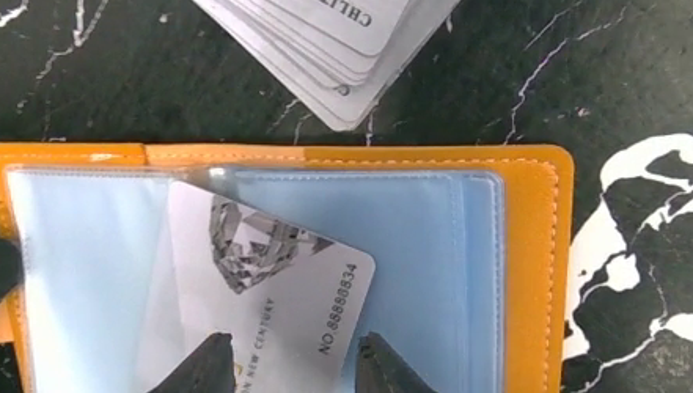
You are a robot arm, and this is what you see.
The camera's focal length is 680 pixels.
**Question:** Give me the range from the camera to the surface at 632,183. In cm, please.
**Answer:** Estimated at 14.6 centimeters.

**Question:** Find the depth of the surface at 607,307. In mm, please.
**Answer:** About 154 millimeters from the camera.

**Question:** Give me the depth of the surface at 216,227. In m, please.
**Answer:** 0.166 meters, roughly.

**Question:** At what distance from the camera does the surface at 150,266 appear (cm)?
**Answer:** It's roughly 17.6 centimeters from the lens.

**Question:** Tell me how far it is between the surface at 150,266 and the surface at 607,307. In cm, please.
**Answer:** Roughly 11.2 centimeters.

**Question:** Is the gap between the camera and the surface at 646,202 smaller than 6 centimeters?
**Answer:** No.

